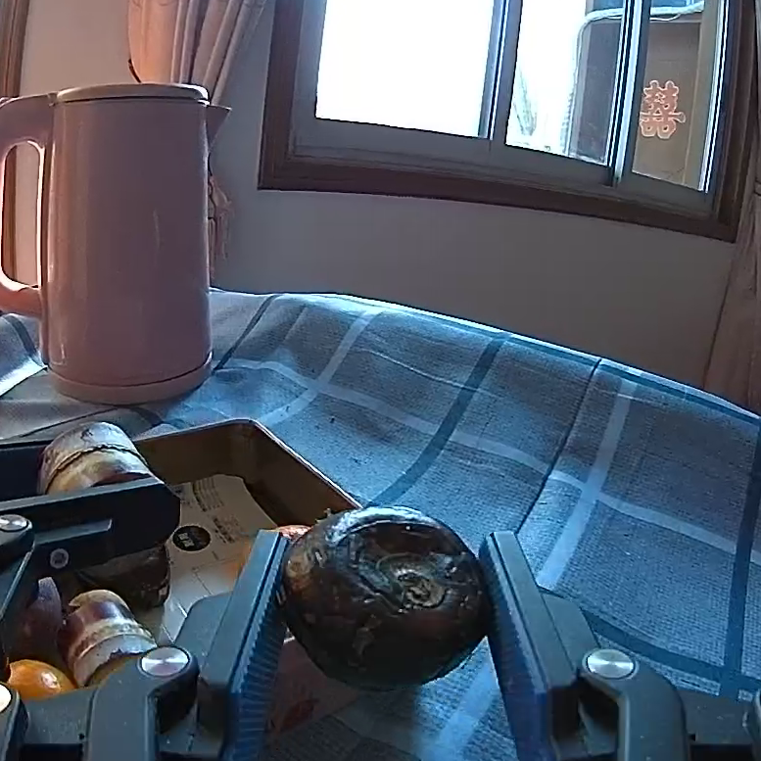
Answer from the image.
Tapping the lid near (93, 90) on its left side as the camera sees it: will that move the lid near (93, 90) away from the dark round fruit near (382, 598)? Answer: no
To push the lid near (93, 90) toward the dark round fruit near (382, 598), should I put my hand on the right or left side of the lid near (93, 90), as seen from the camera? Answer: left
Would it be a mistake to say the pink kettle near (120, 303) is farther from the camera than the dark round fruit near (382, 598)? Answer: no
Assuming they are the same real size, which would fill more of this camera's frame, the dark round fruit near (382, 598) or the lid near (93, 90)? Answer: the dark round fruit
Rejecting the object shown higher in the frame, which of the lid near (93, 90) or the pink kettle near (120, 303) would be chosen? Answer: the pink kettle
